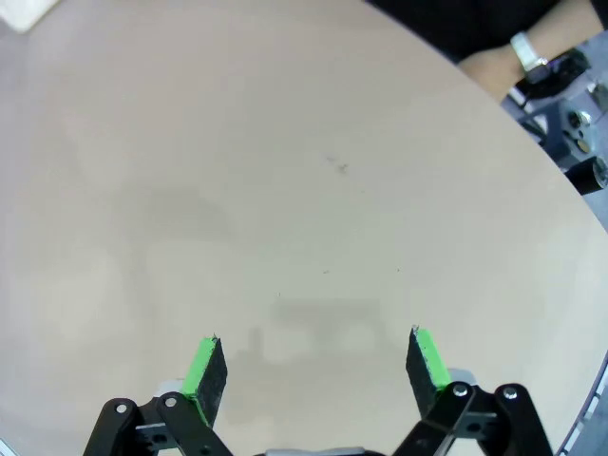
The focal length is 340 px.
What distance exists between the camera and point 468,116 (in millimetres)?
314

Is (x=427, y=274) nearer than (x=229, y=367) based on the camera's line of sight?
No

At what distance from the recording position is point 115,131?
10.33 inches

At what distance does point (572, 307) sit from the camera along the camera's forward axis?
0.30 metres

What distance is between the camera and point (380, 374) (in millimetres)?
262

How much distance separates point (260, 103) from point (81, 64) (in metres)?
0.19

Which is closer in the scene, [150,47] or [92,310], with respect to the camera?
[92,310]

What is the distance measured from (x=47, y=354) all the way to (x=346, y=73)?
36.7 centimetres

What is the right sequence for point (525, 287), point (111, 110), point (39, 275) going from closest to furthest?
point (39, 275) → point (111, 110) → point (525, 287)

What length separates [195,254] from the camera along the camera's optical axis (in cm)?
25.7

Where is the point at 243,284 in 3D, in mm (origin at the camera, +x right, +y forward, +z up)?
(-46, 259, -37)

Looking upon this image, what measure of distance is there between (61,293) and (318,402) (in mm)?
228

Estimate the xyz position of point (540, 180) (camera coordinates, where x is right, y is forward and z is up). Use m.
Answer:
(0.259, 0.317, 0.059)

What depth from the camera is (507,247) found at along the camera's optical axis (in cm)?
29.7

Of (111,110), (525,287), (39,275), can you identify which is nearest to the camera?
(39,275)

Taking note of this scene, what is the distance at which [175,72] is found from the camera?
0.28 metres

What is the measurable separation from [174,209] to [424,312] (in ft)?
0.72

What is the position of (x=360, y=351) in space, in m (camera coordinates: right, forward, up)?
(0.045, 0.263, -0.092)

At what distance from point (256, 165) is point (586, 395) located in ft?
1.50

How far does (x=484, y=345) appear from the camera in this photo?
0.28m

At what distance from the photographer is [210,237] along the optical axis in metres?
0.26

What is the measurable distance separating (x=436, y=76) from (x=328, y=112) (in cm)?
13.1
